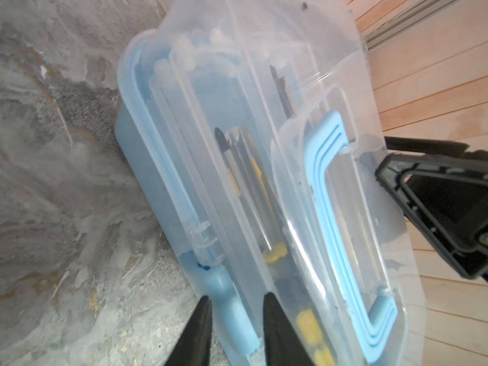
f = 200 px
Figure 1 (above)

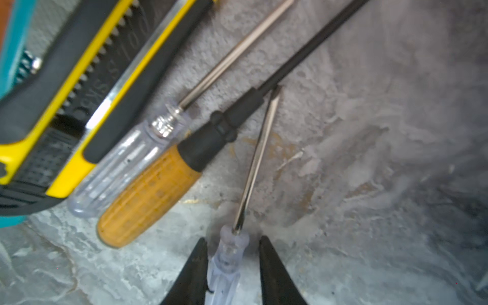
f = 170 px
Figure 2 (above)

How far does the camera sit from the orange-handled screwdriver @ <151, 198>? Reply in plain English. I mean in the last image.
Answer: Depth: 3.0 inches.
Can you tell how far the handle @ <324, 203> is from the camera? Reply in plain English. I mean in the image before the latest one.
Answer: About 3.7 inches.
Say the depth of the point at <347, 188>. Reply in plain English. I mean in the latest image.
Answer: Its depth is about 3.4 inches.
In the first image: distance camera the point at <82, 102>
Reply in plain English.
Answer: 5.6 inches.
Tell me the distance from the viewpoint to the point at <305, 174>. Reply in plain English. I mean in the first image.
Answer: Somewhere near 3.3 inches.
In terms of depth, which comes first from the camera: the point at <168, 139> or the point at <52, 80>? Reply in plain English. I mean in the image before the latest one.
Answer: Going with the point at <168, 139>.
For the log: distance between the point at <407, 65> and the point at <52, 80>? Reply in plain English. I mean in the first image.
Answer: It comes to 31.4 inches.
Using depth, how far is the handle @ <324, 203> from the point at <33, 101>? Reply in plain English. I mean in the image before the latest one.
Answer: Around 7.1 inches.
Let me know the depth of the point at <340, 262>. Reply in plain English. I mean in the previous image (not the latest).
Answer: Around 3.8 inches.
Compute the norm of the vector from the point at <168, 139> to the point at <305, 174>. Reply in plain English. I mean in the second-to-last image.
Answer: About 2.4 inches.
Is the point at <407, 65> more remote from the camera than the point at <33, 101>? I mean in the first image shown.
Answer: Yes.
